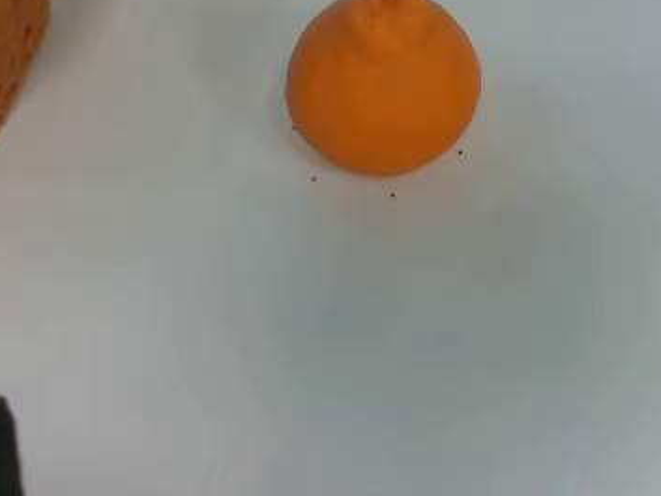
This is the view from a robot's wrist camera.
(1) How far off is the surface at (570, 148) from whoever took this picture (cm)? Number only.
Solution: 49.8
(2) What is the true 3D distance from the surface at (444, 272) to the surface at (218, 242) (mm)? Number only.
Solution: 95
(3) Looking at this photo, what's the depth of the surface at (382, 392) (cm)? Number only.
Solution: 43.0
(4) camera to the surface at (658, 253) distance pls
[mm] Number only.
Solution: 461
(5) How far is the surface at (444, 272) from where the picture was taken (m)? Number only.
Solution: 0.462
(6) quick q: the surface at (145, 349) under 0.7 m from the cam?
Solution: Yes
